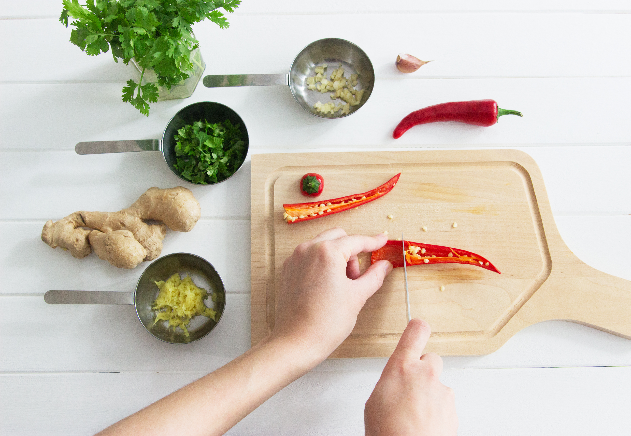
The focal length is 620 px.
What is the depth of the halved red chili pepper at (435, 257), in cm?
58.0
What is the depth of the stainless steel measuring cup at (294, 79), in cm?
61.7
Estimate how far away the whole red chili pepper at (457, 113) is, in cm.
60.7
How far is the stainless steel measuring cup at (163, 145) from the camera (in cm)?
59.4
